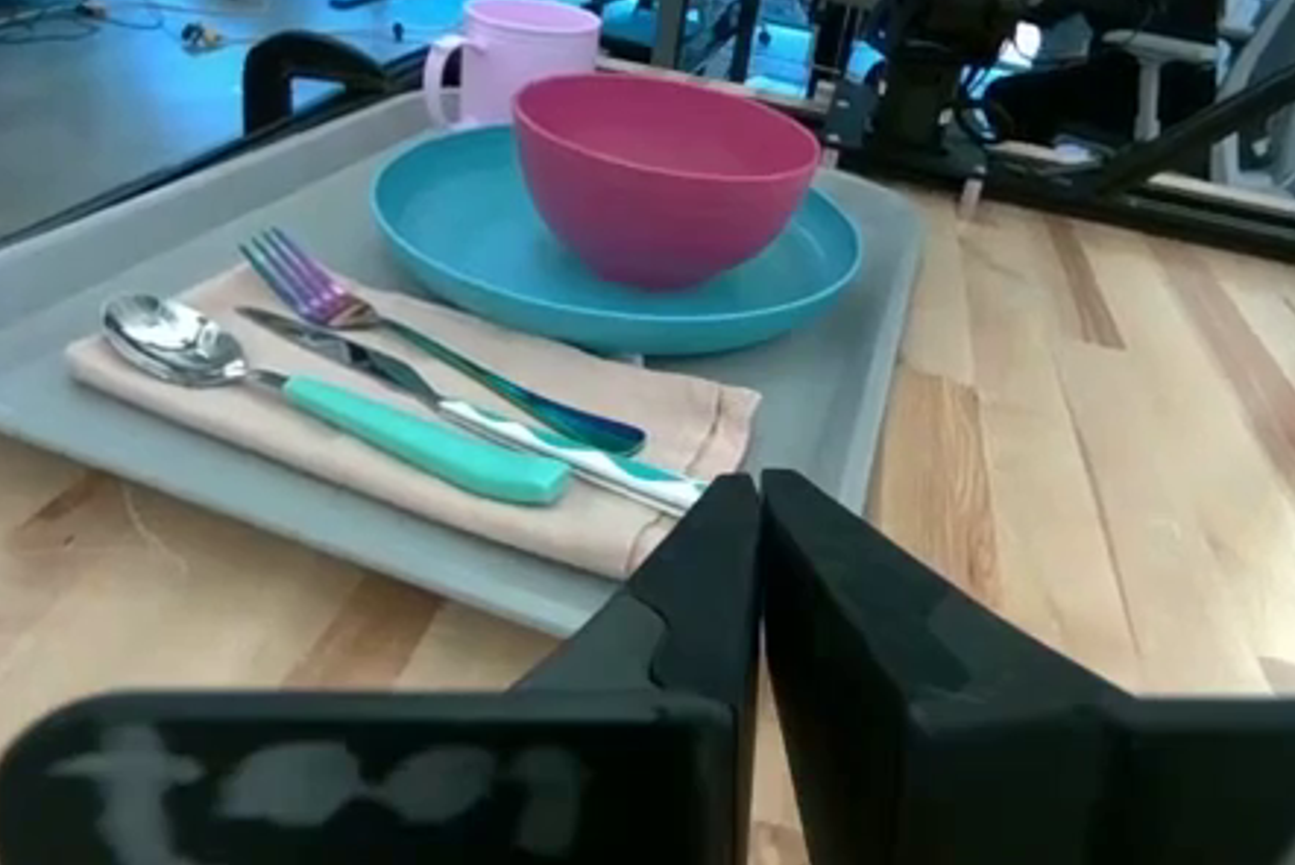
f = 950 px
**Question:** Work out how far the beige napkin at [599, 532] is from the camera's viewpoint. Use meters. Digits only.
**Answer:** 0.311

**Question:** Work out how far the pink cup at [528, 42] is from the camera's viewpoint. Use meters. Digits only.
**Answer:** 0.606

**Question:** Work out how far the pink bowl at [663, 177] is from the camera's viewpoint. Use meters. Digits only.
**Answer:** 0.399

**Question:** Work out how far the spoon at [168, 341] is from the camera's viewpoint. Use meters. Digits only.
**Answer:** 0.357

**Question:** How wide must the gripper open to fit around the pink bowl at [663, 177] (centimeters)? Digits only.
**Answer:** 12.8

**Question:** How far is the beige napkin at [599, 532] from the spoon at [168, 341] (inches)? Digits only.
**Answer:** 7.3

